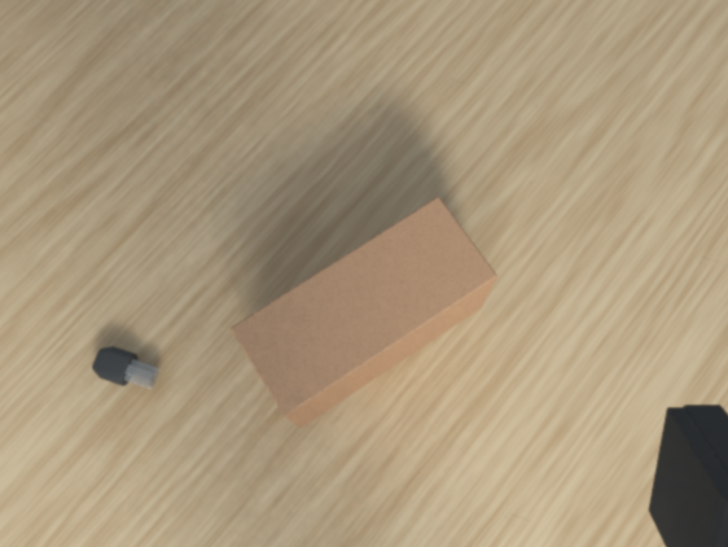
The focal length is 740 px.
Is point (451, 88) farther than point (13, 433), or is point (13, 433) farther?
point (451, 88)

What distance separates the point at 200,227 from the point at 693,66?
12.33 inches

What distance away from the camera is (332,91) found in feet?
1.490

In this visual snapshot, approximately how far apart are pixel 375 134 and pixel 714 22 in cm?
22.3

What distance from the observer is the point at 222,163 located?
1.453 ft

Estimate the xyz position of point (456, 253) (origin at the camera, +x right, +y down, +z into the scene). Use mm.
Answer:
(44, -10, 354)

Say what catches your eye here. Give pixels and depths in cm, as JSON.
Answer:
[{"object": "box", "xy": [365, 313], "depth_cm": 34.7}, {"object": "plug", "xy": [123, 368], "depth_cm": 39.7}]

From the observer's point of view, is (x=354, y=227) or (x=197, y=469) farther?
(x=354, y=227)

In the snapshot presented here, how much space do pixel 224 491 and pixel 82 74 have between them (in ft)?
0.884

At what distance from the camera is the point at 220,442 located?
1.304ft

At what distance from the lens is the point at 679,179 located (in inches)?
16.98

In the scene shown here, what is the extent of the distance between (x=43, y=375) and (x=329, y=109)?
0.736ft

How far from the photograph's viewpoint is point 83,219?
43.6cm

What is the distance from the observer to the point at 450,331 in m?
0.410

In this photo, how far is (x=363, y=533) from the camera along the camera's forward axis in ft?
1.254

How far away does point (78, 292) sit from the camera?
423 millimetres

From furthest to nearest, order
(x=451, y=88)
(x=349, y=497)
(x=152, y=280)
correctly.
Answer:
(x=451, y=88)
(x=152, y=280)
(x=349, y=497)

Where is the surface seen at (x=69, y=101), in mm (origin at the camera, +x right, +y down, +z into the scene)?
(-181, -106, 458)
